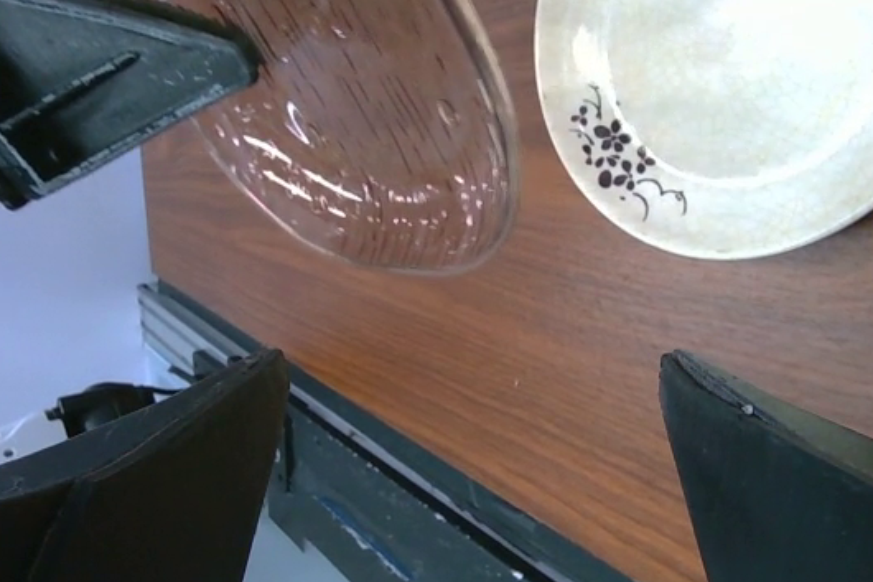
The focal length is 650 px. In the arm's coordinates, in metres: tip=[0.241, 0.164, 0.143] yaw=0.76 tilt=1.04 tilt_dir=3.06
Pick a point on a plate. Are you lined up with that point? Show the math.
Plate: pixel (761, 46)
Spot straight below the gripper: (741, 287)
Offset right in the image: about 0.009 m
Offset up in the image: about 0.080 m
Image right, in the arm's axes = (cos(yaw), sin(yaw)) = (cos(0.76), sin(0.76)) = (0.725, 0.689)
Image up, in the arm's axes = (-sin(yaw), cos(yaw)) = (-0.689, 0.725)
Move = offset right * image right + offset up * image up = 0.009 * (0.725, 0.689) + 0.080 * (-0.689, 0.725) = (-0.049, 0.064) m
Target = tip + move = (0.241, 0.164) + (-0.049, 0.064) = (0.192, 0.228) m
Distance to move = sqrt((-0.049)^2 + 0.064^2) = 0.081 m
Lined up (within 0.02 m)? 0.081 >= 0.02, so no
